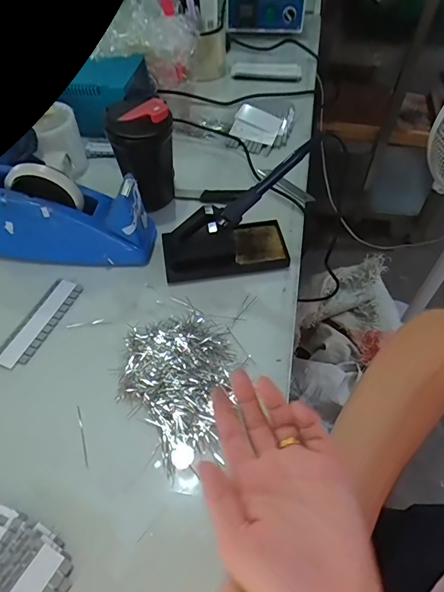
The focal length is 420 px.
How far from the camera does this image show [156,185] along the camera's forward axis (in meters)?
0.58

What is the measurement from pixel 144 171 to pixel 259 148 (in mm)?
220

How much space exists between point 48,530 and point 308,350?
656mm

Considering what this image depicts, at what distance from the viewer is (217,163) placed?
2.366 ft

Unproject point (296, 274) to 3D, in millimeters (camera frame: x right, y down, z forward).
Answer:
(99, -28, 549)

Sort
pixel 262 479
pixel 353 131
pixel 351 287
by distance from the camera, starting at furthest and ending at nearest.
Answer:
1. pixel 353 131
2. pixel 351 287
3. pixel 262 479

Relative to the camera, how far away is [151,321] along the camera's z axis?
1.607 feet

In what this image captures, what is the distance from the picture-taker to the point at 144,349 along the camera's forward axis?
0.47 meters

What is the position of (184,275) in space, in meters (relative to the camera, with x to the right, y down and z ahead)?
(-0.048, -0.027, 0.528)

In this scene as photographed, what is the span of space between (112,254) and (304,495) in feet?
1.27

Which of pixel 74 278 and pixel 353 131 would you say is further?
pixel 353 131

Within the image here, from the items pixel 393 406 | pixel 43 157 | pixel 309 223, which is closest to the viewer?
pixel 393 406

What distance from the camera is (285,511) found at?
0.820 feet

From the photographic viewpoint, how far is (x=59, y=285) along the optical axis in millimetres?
531

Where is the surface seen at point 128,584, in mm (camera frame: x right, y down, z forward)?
(-77, 238, 346)

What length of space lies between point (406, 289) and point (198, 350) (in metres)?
1.19

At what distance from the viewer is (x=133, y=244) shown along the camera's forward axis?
530 millimetres

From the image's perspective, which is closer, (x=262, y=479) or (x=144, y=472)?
(x=262, y=479)

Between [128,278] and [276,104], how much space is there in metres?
0.43

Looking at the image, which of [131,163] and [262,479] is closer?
[262,479]

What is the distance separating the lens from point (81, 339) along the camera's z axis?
483mm

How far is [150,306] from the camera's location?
50.5 centimetres

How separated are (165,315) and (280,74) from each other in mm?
585
